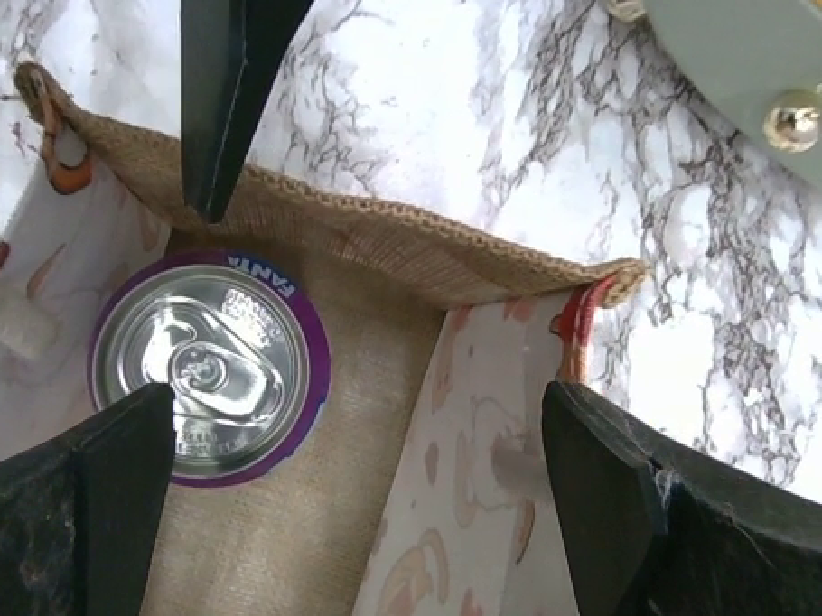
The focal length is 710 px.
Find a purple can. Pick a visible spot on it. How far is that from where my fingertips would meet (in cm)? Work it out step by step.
Where the fingertips would meet: at (359, 394), depth ≈ 14.9 cm
Purple can: at (217, 326), depth ≈ 17.9 cm
Forward = object depth − fingertip depth = 17.9 − 14.9 = 3.0 cm
Right of the fingertips ≈ -3.7 cm
Down from the fingertips ≈ -1.3 cm
Total distance = √(forward² + right² + down²) = √(3.0² + (-3.7)² + (-1.3)²) = 4.9 cm
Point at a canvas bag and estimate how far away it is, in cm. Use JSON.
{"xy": [273, 566], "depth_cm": 28.6}
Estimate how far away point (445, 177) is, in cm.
30.9
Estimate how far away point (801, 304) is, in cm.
32.8
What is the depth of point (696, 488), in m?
0.09
